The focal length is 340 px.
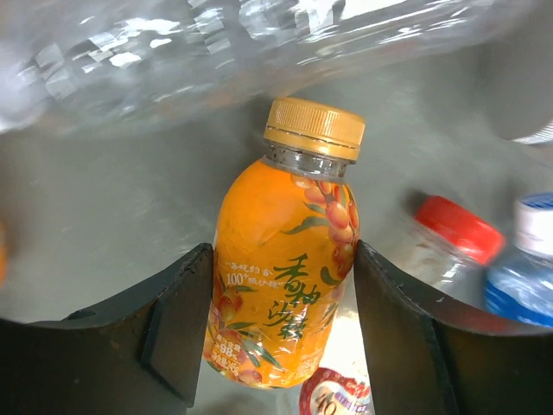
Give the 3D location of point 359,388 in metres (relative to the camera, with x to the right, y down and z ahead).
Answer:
(0.038, 0.087, 0.161)

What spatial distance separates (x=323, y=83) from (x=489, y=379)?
140mm

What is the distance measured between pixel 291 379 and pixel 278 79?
5.24 inches

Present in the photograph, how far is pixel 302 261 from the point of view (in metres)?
0.122

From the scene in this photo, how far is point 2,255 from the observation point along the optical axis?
0.575 ft

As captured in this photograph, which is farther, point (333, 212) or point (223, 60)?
point (223, 60)

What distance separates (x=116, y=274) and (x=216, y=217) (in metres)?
0.067

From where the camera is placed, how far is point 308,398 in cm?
16.5

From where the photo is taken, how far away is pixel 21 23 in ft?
0.474

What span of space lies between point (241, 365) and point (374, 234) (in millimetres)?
102

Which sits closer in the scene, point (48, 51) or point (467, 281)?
point (48, 51)

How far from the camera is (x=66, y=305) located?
7.62 inches

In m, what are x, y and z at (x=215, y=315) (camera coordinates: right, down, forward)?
(-0.027, 0.043, 0.137)

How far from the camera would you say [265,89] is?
6.35 inches

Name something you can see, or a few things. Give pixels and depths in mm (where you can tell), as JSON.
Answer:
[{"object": "clear bottle", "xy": [173, 61]}, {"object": "small orange bottle", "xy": [289, 224], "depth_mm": 120}]

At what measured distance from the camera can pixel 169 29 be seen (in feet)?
0.491

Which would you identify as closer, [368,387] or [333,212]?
[333,212]

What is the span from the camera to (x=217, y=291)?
135mm
